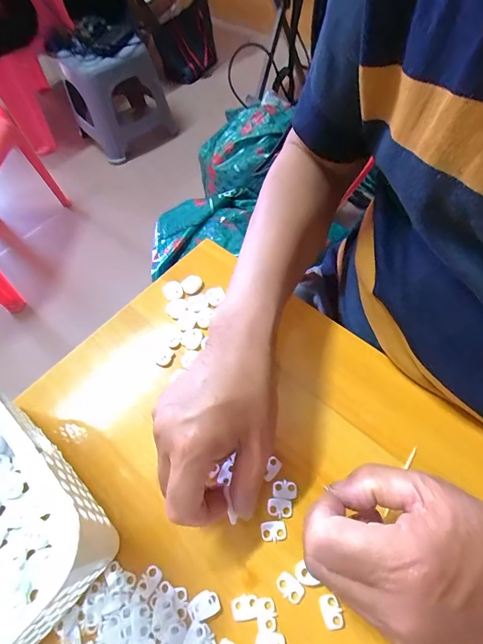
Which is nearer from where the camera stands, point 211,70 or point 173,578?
point 173,578

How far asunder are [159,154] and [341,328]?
1.265 m

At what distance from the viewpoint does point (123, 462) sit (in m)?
0.306

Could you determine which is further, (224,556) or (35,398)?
(35,398)

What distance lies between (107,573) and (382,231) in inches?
13.66

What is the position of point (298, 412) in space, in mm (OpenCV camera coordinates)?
(51, 81, 317)

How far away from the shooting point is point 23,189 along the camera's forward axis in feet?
3.613

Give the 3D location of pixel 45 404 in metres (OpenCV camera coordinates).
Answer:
(-0.184, 0.078, 0.333)

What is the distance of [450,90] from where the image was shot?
7.44 inches

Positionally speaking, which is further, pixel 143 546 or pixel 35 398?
pixel 35 398

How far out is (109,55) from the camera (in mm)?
1149

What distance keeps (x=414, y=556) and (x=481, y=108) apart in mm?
222

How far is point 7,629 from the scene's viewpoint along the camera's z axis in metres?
0.245

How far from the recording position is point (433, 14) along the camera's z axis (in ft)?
0.591

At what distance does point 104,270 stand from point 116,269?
4.3cm

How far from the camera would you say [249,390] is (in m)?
0.235

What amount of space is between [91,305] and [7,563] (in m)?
1.035

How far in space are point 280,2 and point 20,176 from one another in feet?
3.257

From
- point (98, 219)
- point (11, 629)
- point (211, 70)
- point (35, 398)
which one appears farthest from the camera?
point (211, 70)

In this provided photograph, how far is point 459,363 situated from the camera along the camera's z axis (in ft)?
0.904

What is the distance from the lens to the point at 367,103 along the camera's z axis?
0.814ft

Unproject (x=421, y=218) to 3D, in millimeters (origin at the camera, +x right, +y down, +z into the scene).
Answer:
(125, -72, 247)

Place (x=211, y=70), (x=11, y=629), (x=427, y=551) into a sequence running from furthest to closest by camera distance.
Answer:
(x=211, y=70)
(x=11, y=629)
(x=427, y=551)
